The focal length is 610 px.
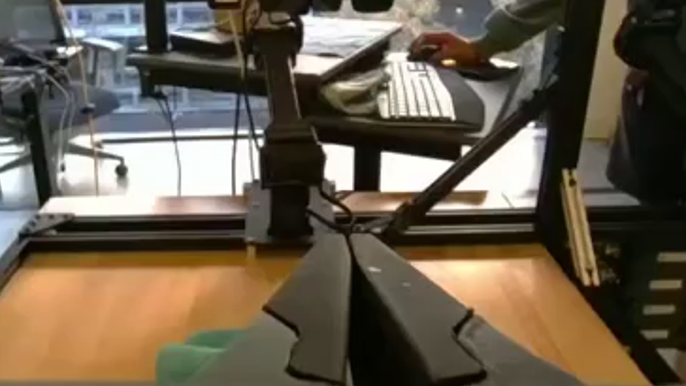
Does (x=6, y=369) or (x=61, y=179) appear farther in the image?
(x=61, y=179)

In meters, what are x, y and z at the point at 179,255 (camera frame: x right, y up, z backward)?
(-0.224, -0.085, -0.825)

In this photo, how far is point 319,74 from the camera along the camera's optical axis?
1.233 meters

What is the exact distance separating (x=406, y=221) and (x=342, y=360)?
0.794 meters

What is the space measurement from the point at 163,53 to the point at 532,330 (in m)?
0.990

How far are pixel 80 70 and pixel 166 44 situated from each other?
1.439 metres

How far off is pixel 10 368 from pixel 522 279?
601mm

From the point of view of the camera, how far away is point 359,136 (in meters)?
1.119

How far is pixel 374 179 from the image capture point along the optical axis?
1.243 m

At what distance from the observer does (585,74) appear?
76.6cm

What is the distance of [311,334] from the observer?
0.069m

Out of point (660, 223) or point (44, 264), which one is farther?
point (660, 223)

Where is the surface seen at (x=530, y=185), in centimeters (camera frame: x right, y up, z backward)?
(28.7, 1.3, -96.9)

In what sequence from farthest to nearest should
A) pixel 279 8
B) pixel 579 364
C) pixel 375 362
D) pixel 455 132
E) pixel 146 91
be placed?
pixel 146 91 > pixel 455 132 > pixel 579 364 > pixel 279 8 > pixel 375 362

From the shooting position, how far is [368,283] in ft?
0.281

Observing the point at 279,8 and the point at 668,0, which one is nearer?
the point at 279,8

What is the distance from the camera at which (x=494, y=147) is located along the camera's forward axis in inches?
31.32

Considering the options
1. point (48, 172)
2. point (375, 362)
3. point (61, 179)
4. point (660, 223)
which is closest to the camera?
point (375, 362)

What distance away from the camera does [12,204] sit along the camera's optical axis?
289.7 cm

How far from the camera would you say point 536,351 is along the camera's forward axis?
2.199ft

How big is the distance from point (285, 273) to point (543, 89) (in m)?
0.399

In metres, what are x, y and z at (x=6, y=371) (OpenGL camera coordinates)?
(-0.346, -0.184, -0.608)

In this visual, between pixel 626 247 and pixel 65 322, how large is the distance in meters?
0.742
